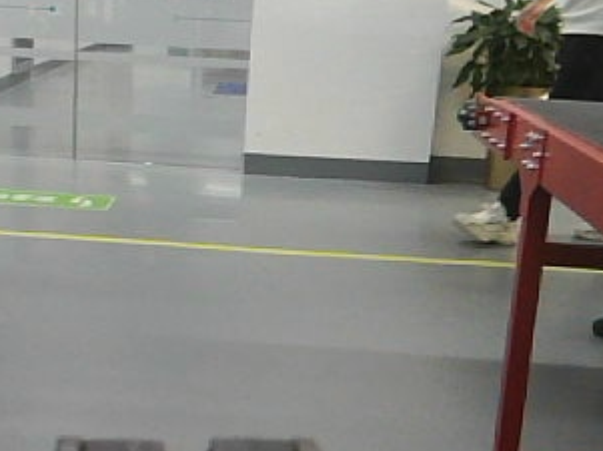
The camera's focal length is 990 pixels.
From the viewpoint of this photo, pixel (x=539, y=235) is 1.80 m away.
Of pixel (x=141, y=253) and pixel (x=357, y=371), the one nearer the lens is pixel (x=357, y=371).
The camera is separated from pixel (x=153, y=317) by 2.85 m.
In camera coordinates, pixel (x=407, y=321) has a depth of 2.98 m.
Going straight from pixel (x=211, y=305) to pixel (x=141, y=253) covers 0.58 m.
From the lens, pixel (x=297, y=397) is about 2.38 m away.
In camera coordinates, pixel (x=211, y=305) has a depth of 2.98 m.
